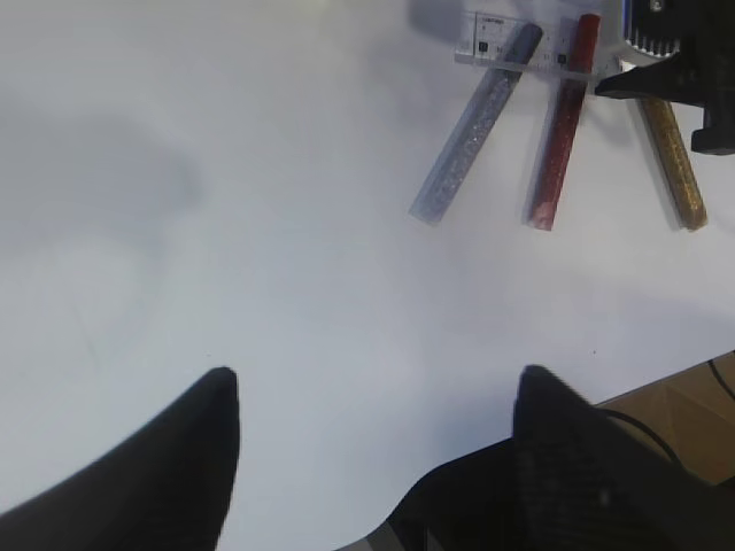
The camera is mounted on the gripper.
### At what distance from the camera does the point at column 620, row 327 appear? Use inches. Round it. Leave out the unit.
14

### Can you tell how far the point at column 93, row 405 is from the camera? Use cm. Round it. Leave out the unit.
30

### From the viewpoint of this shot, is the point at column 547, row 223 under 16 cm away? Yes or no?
no

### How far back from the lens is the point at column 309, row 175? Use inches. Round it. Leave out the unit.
12

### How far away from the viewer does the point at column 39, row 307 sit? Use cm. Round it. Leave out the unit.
29

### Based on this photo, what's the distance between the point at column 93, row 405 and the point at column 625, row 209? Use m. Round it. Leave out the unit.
0.33

